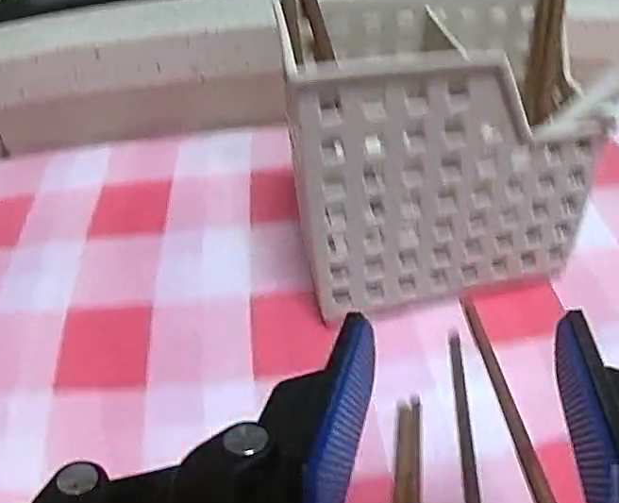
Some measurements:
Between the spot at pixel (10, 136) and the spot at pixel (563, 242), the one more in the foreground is the spot at pixel (563, 242).
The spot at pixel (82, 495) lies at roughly 7.8 centimetres from the camera.
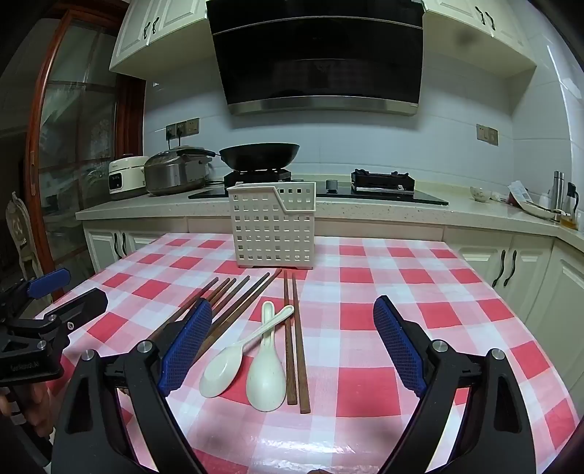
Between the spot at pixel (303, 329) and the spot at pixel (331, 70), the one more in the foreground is the spot at pixel (303, 329).
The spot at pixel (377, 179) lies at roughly 69.3 centimetres from the camera.
